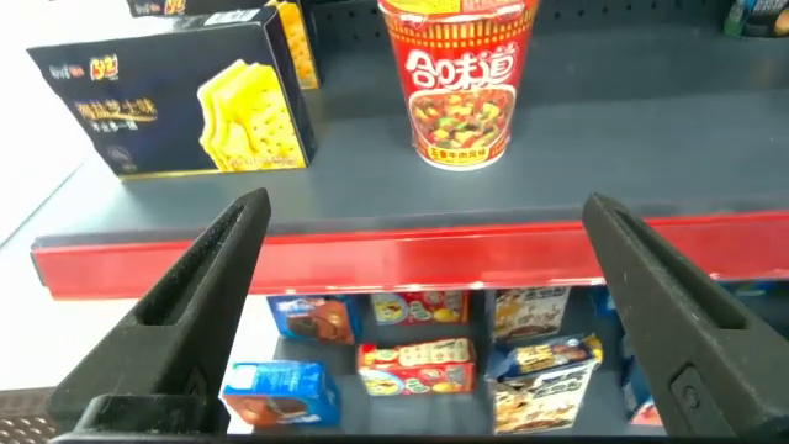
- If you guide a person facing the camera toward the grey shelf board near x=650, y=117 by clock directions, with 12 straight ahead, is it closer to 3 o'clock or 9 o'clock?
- 9 o'clock
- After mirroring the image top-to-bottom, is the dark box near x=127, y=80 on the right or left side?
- left
